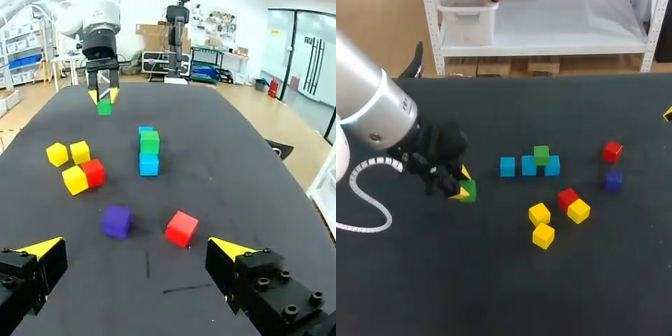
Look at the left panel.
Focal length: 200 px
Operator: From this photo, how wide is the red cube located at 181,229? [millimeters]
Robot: 33 mm
